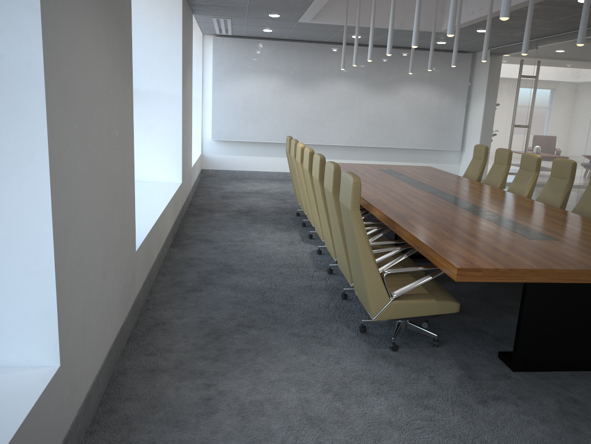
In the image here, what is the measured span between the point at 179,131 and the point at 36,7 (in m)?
6.06

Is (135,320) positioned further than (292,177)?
No

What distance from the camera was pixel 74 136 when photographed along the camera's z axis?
8.75 ft

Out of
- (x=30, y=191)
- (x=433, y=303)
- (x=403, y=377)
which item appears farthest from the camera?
(x=433, y=303)

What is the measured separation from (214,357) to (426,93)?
36.3 ft

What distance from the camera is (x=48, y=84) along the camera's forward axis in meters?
2.27

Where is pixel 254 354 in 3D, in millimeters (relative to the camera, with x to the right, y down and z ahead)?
(-323, 1034, 4012)

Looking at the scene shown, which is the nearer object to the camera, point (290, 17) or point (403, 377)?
point (403, 377)

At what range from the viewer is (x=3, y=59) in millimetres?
2189

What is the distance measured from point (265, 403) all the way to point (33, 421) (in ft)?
5.00

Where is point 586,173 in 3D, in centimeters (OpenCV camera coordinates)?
(510, -86, 898)

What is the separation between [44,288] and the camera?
2431mm

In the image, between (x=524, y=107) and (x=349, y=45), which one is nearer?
(x=524, y=107)

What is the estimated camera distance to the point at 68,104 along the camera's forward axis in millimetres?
2560

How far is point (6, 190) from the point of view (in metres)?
2.31

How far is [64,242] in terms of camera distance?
255 centimetres

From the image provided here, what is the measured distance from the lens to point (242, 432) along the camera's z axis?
3048mm

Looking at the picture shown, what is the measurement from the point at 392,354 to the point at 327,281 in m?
1.74

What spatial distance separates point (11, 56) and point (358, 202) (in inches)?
99.2

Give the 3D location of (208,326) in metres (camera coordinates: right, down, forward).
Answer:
(-0.76, 0.91, 4.47)

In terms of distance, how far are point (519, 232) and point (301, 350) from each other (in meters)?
2.26

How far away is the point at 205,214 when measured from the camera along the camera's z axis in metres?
8.86

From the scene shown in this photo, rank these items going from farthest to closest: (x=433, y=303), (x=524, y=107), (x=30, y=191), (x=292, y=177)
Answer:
(x=524, y=107)
(x=292, y=177)
(x=433, y=303)
(x=30, y=191)
